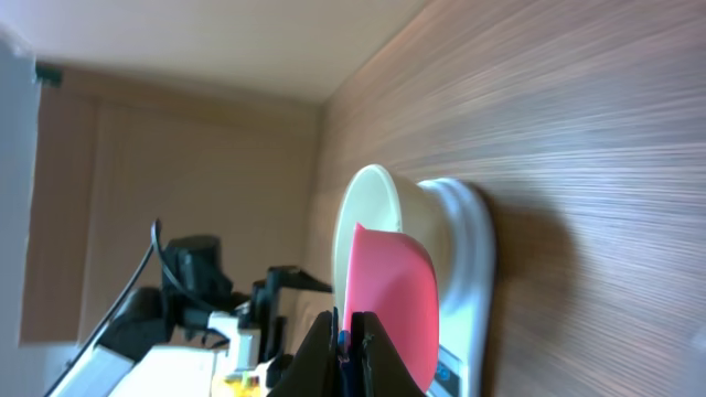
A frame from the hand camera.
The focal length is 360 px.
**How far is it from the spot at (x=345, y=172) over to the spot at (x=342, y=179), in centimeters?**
2.9 centimeters.

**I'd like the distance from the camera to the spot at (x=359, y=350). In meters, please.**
0.080 meters.

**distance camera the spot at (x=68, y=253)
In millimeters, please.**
936 millimeters.

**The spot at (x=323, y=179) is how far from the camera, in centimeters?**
98.0 centimeters.

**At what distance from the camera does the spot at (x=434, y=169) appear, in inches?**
17.0 inches.

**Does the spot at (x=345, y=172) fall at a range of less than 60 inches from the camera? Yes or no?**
Yes.

